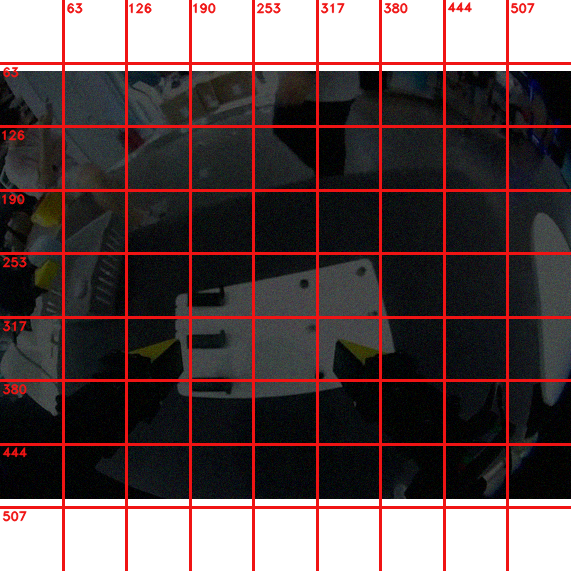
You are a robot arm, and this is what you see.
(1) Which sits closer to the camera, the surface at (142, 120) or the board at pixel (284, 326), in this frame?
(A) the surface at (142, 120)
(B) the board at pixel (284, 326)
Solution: (B)
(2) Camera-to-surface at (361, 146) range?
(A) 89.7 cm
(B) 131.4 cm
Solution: (B)
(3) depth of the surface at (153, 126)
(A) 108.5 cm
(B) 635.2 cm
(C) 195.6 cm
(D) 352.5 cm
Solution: (C)
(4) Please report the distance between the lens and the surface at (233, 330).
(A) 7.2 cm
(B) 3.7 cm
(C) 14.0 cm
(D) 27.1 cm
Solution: (D)
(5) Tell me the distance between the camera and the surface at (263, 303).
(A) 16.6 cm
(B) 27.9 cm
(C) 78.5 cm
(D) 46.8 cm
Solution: (B)
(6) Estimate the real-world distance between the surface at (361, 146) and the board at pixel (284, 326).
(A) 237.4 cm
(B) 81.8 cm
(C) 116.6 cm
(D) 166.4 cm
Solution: (D)
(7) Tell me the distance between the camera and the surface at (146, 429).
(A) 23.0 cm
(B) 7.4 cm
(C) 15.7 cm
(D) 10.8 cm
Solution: (A)
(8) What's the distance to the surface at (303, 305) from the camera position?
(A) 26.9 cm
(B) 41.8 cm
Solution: (A)
